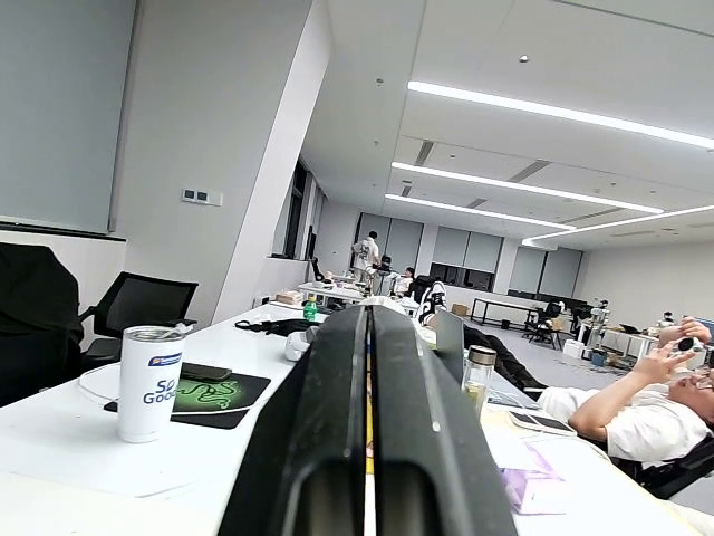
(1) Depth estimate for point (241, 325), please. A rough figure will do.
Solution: 136 cm.
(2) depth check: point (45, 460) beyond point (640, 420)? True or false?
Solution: False.
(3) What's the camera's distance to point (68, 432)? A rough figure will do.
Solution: 52 cm.
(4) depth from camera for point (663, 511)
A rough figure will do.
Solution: 58 cm.
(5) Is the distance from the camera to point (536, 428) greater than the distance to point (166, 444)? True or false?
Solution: True.
